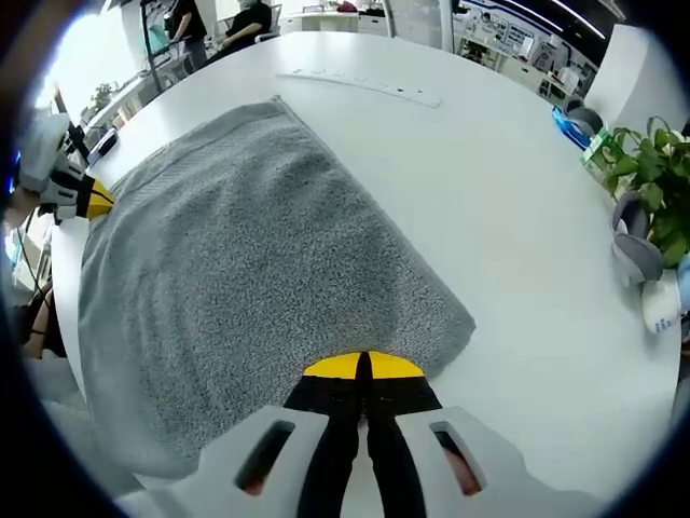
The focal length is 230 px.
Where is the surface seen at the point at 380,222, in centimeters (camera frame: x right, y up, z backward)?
(1.5, 2.0, -15.0)

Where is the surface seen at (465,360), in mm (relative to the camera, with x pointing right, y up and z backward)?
(67, -67, -120)

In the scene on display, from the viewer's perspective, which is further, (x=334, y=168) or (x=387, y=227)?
(x=334, y=168)

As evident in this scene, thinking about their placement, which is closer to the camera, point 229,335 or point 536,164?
point 229,335

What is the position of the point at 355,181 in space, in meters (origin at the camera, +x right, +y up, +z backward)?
(-0.001, 0.055, -0.170)

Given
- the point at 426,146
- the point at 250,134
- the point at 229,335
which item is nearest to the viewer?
the point at 229,335

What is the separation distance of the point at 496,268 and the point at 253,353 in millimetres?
175

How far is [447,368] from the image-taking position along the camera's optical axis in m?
0.12

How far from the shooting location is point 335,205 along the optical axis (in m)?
0.15

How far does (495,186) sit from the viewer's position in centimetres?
19.3

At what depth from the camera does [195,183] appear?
16.4 cm

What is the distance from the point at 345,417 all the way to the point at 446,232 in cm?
14.1

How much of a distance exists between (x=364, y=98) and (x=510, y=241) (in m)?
0.25

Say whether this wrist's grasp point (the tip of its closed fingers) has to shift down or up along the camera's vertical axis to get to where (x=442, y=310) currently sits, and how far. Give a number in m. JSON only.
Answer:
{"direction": "up", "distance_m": 0.022}

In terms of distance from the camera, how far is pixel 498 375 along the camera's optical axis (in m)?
0.12

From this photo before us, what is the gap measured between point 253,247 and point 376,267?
0.08 meters

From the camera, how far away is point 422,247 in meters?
0.15

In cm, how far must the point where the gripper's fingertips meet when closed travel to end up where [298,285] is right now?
5.9

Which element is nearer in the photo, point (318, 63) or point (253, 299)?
point (253, 299)

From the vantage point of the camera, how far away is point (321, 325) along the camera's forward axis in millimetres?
122

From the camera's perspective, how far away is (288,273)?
13.3cm

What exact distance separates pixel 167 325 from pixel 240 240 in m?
0.08

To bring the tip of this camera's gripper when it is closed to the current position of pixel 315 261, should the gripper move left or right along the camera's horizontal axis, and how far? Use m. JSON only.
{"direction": "left", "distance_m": 0.036}

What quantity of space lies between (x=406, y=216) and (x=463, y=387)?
126 mm

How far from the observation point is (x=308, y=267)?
0.443ft

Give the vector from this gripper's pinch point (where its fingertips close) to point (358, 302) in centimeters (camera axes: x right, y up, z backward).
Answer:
(-1.0, 2.7, -0.1)

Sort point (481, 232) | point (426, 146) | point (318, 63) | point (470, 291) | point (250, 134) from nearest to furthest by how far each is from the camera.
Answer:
point (470, 291)
point (481, 232)
point (250, 134)
point (426, 146)
point (318, 63)
